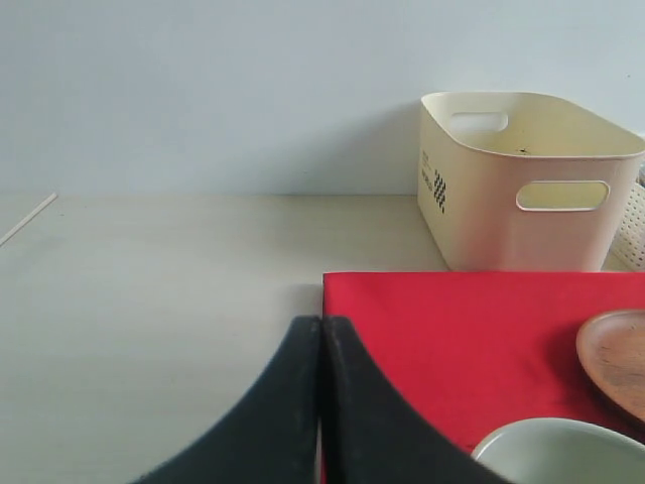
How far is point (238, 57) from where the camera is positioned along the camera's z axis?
1.945ft

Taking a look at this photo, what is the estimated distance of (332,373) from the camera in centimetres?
9.0

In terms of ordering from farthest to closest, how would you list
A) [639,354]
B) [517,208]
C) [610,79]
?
1. [610,79]
2. [517,208]
3. [639,354]

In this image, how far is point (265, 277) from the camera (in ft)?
1.642

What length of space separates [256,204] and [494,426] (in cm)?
41.9

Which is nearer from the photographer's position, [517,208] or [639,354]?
[639,354]

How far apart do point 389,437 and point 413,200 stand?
61.1 cm

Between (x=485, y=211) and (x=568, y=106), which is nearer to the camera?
(x=485, y=211)

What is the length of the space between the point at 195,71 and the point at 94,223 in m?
0.222

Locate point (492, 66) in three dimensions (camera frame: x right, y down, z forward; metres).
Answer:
(0.205, -0.183, 0.597)

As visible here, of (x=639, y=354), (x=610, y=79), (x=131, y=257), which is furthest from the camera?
(x=610, y=79)

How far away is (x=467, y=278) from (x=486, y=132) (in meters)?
0.255

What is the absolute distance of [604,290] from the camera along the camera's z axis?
0.446 metres

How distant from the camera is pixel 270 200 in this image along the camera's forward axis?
66.9 cm

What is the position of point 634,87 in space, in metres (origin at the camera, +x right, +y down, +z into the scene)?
(0.382, -0.161, 0.611)

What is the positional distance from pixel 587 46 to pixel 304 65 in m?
0.331

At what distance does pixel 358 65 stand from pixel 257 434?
22.50 inches

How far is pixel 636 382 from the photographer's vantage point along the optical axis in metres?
0.346

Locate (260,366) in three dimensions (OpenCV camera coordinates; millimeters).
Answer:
(-47, 115, 388)

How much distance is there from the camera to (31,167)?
2.192ft

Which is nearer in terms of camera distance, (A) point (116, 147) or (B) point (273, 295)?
(B) point (273, 295)

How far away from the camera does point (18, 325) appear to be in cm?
43.8

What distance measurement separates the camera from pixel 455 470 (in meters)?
0.061
